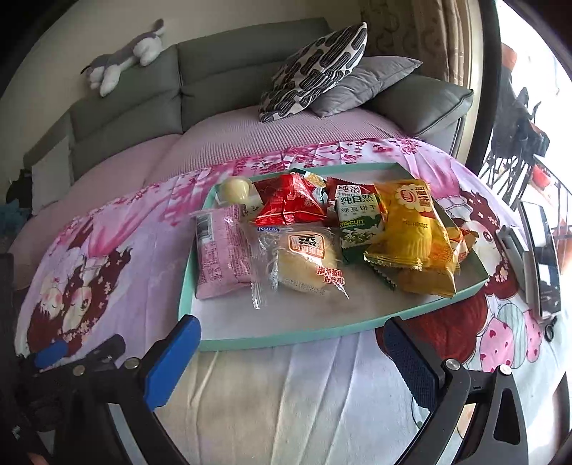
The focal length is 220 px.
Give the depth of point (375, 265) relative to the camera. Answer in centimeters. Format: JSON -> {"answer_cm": 20.2}
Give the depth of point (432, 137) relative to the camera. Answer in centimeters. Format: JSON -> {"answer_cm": 47.7}
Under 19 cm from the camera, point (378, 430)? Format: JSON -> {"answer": true}
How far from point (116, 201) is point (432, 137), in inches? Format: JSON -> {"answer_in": 33.7}
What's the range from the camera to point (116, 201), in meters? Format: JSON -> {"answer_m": 0.391}
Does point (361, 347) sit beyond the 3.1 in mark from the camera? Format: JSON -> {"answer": true}
